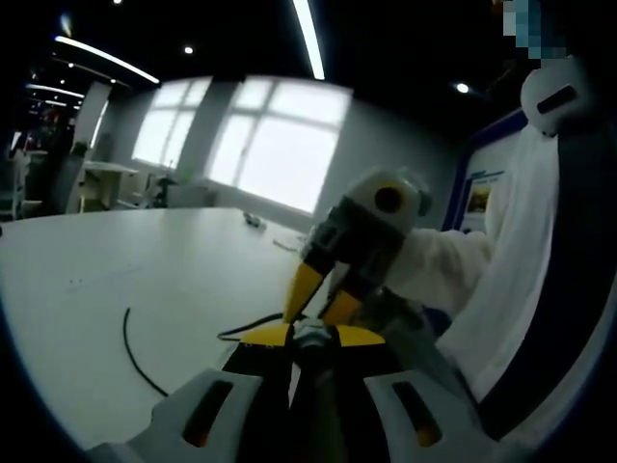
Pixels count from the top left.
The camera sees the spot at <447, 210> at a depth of 201.4 centimeters.
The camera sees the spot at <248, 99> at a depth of 232.2 centimeters.
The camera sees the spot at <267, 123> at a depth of 234.1 centimeters.
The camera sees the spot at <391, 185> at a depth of 17.6 centimeters.
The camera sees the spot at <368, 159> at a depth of 220.9 centimeters.
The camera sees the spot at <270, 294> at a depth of 67.6 centimeters.
